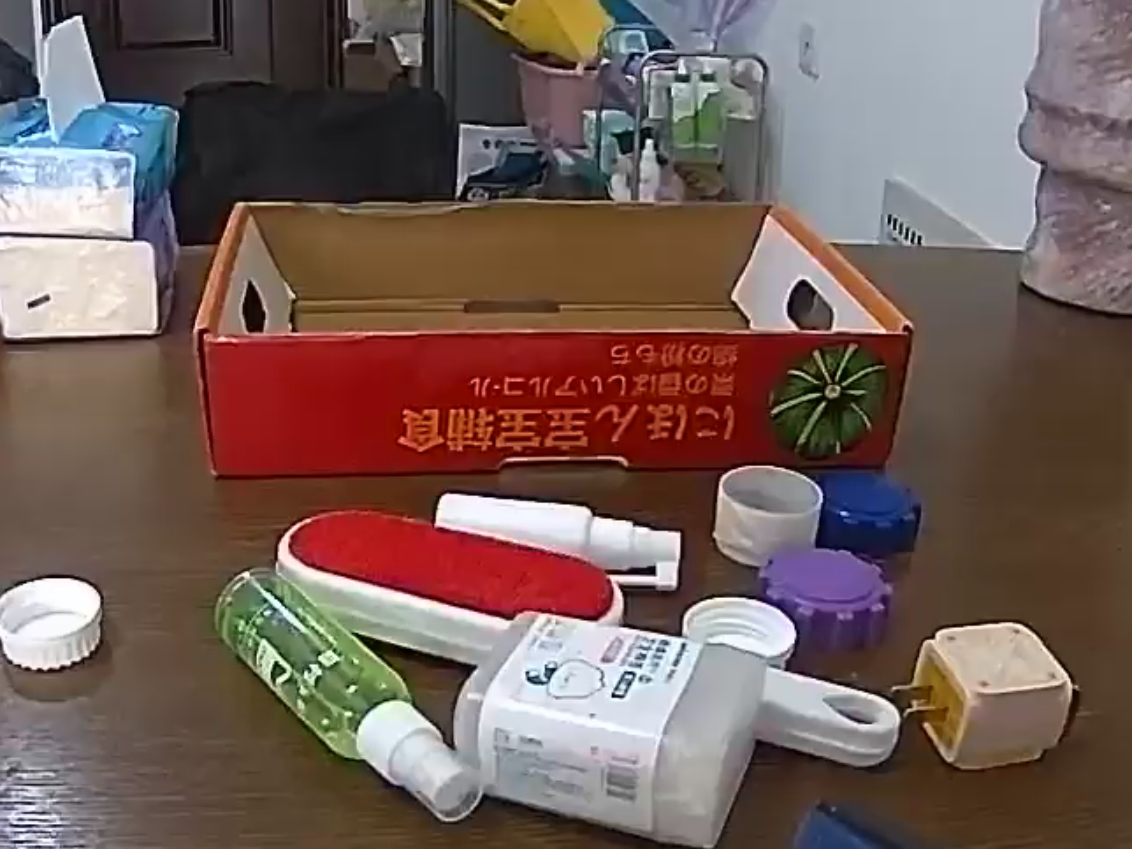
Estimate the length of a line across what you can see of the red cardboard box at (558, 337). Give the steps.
Physical span ~ 32.6 cm
Edges: (197, 340), (911, 335)
Apparent span = sqrt((911 - 197)**2 + (340 - 335)**2) = 714 px
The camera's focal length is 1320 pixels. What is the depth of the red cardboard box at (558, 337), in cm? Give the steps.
Depth = focal length * physical span / apparent span = 1320 * 32.6 / 714 = 60.3 cm
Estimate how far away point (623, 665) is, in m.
0.393
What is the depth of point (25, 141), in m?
0.719
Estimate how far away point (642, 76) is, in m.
2.275
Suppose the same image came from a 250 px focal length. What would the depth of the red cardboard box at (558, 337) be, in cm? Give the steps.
Depth = focal length * physical span / apparent span = 250 * 32.6 / 714 = 11.4 cm
